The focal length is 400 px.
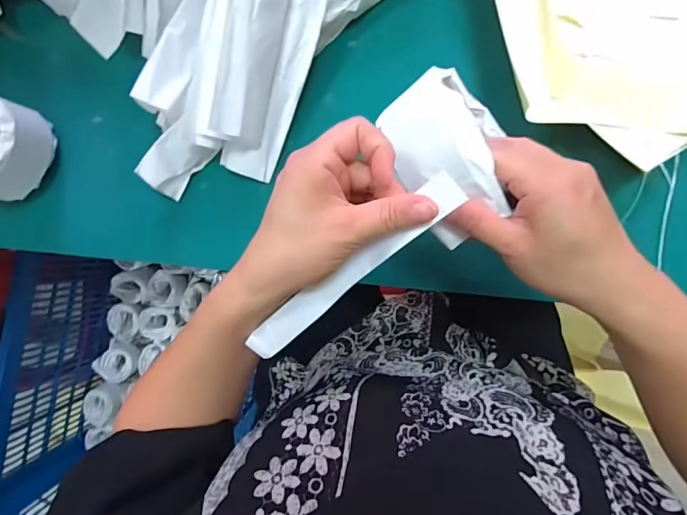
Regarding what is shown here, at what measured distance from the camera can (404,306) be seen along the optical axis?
484 mm

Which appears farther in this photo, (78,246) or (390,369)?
(78,246)

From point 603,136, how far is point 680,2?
0.163 metres

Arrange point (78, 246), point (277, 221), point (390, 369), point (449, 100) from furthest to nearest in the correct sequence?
point (78, 246), point (390, 369), point (449, 100), point (277, 221)

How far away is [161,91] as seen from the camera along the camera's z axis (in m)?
0.344

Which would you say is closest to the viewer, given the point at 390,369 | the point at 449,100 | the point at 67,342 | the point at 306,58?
the point at 449,100

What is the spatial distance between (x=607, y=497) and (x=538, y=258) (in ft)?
0.393

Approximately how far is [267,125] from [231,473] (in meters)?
0.288

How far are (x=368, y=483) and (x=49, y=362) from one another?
1.003m

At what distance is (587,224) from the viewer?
0.226 m

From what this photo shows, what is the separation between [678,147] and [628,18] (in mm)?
126

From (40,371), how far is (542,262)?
1068 mm

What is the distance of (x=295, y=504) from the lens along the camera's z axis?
19.8 cm

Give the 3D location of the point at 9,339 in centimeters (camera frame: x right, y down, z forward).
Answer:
(-69.5, 17.0, 78.2)

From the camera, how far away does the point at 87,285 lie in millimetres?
1025

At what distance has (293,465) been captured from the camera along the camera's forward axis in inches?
8.65

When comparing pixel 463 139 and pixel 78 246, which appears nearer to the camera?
pixel 463 139

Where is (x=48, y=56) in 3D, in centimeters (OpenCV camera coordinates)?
(-31.6, -21.5, 40.6)

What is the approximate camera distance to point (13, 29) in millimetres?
403

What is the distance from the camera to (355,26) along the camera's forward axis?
0.386 m

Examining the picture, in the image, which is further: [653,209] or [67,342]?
[67,342]

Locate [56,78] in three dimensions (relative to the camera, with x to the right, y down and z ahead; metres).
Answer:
(-0.305, -0.191, 0.404)

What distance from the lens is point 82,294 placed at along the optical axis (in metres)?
1.017
